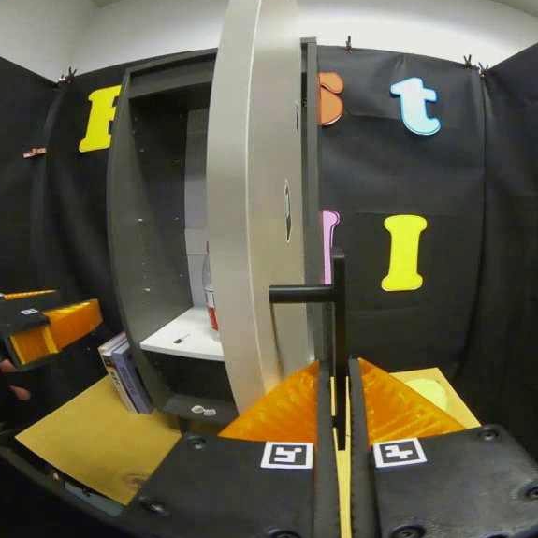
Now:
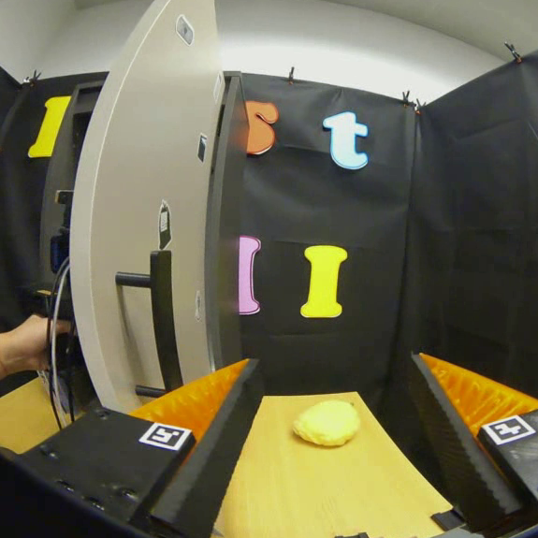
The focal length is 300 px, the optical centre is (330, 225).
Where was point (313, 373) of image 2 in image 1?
[394, 348]
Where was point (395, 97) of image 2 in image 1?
[457, 62]
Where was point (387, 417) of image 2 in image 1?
[464, 394]
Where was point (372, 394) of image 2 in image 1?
[449, 368]
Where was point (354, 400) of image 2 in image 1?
[437, 377]
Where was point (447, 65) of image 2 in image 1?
[501, 30]
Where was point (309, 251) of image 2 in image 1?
[388, 221]
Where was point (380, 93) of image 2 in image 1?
[442, 57]
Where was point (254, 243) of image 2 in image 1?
[334, 217]
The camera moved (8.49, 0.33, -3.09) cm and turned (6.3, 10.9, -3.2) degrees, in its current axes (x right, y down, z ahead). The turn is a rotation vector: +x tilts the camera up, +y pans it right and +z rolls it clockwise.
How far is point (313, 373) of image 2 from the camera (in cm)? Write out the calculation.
Match in image 1: (394, 348)
Lens distortion: too large to triangulate
Estimated depth ~ 112.5 cm
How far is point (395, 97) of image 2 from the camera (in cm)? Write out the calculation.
Match in image 1: (457, 62)
Lens distortion: too large to triangulate
Estimated depth ~ 131.3 cm
